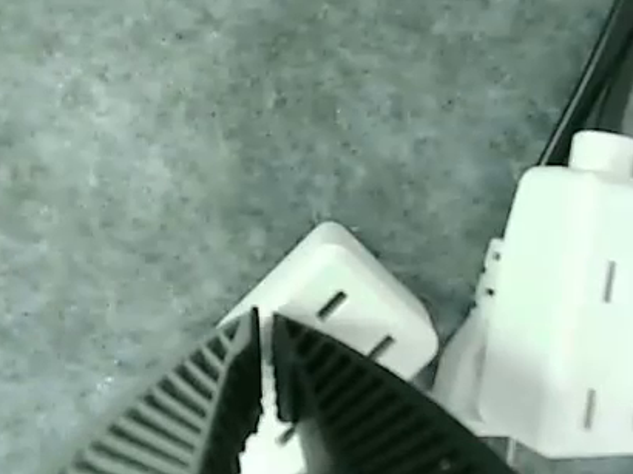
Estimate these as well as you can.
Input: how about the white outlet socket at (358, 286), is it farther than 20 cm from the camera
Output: no
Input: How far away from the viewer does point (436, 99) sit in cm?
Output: 12.7
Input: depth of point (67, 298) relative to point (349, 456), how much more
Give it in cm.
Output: 5.3
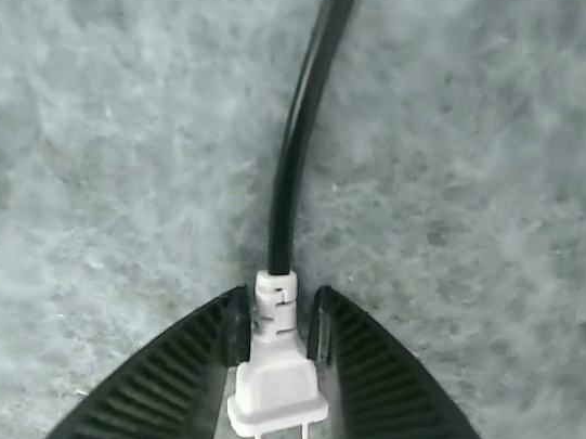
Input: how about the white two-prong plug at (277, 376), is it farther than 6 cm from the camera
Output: yes
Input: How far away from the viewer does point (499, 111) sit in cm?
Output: 10.5
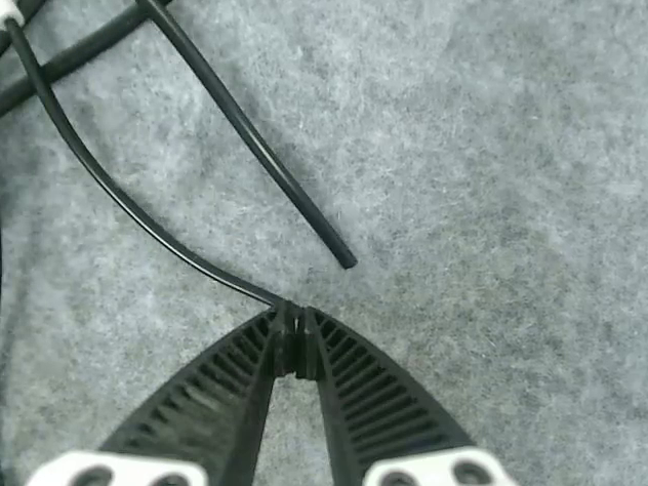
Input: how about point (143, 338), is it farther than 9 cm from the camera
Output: yes
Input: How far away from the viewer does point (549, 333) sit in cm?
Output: 15.8
